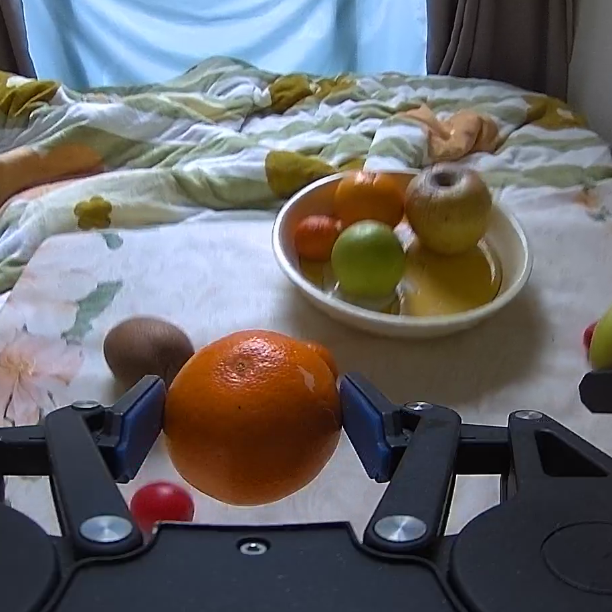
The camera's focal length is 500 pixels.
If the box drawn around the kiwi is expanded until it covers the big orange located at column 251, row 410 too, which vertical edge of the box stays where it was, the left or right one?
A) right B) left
B
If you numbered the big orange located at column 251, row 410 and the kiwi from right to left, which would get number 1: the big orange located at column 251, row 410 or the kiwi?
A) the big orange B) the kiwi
A
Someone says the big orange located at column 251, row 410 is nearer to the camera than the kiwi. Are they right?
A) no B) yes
B
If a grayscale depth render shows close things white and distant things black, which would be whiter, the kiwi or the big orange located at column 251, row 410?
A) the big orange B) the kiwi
A
